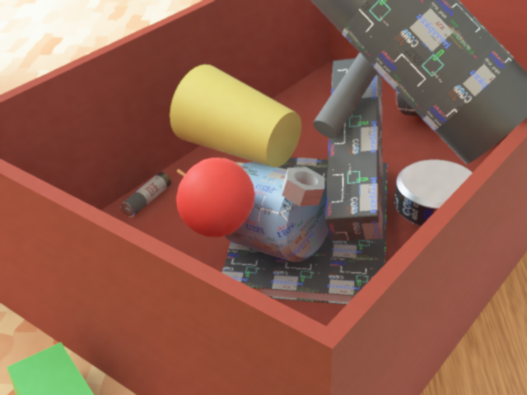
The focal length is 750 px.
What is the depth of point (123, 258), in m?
0.501
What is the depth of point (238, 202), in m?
0.611
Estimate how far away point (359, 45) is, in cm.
63.2
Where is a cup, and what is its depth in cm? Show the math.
Pixel: (233, 118)
Opposite edges: (175, 91), (293, 150)
Apparent size = √((293 - 175)² + (150 - 91)²) = 132 px
Real size ≈ 12.3 cm
Depth = focal length × real size / apparent size = 750 × 12.3 / 132 = 69.9 cm
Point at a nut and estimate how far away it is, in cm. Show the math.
Pixel: (303, 186)
Opposite edges: (284, 180), (322, 192)
Apparent size = √((322 - 284)² + (192 - 180)²) = 40 px
Real size ≈ 3.3 cm
Depth = focal length × real size / apparent size = 750 × 3.3 / 40 = 61.9 cm
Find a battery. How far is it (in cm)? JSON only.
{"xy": [146, 194], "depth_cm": 79.0}
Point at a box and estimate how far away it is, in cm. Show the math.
Pixel: (356, 167)
Opposite edges: (328, 156), (381, 156)
Apparent size = 381 - 328 = 53 px
Real size ≈ 4.8 cm
Depth = focal length × real size / apparent size = 750 × 4.8 / 53 = 67.9 cm
